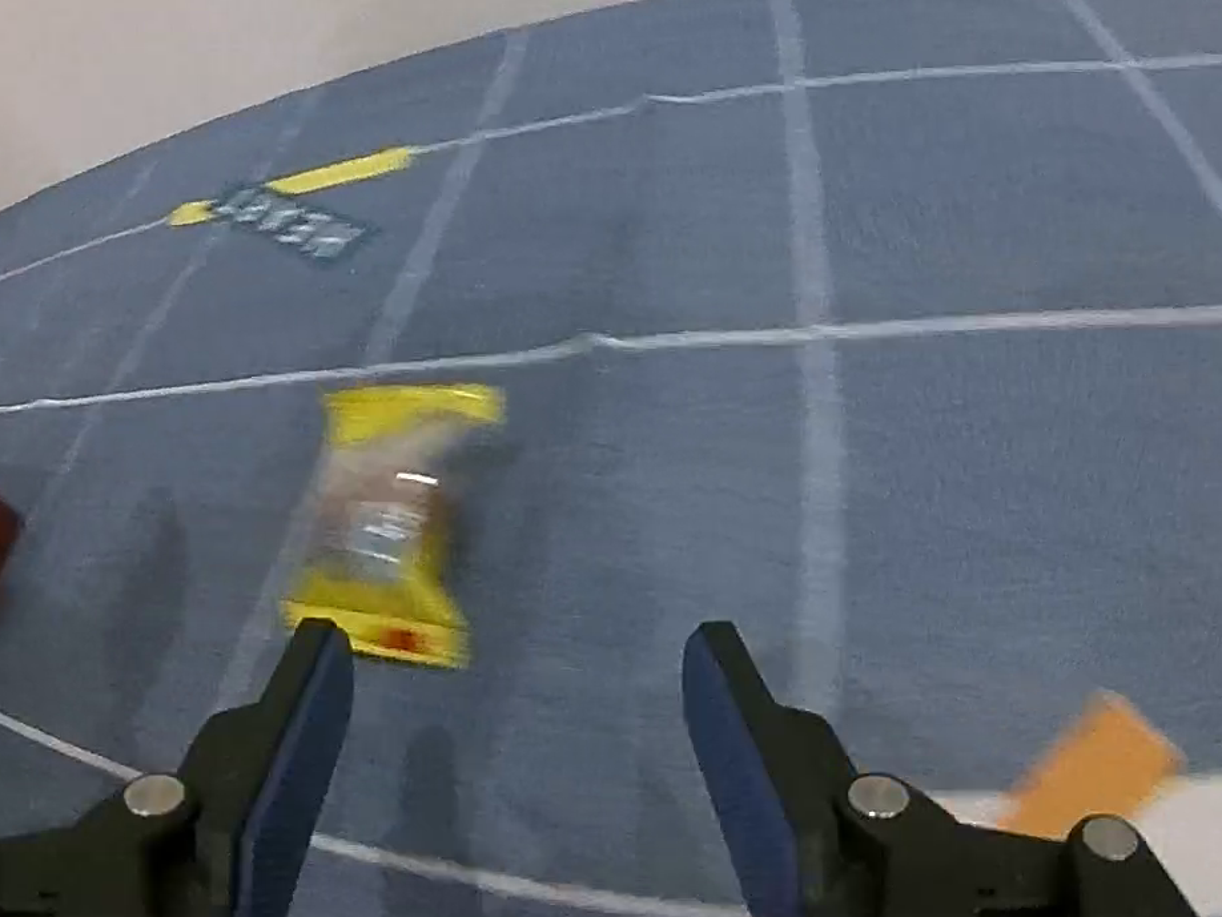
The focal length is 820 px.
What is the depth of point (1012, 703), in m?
0.112
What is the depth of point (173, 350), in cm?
28.9
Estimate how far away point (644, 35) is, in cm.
32.4
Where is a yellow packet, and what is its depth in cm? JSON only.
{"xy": [377, 554], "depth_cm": 15.9}
